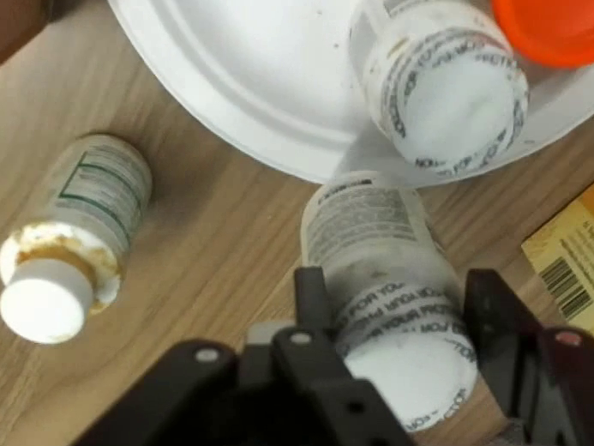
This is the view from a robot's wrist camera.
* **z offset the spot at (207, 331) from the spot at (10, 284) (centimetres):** 13.7
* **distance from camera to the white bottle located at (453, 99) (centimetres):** 17.5
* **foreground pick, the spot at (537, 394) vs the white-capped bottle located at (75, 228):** spot at (537, 394)
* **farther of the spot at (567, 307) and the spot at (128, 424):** spot at (567, 307)
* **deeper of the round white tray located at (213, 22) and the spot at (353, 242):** round white tray located at (213, 22)
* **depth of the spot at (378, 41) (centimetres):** 19.3
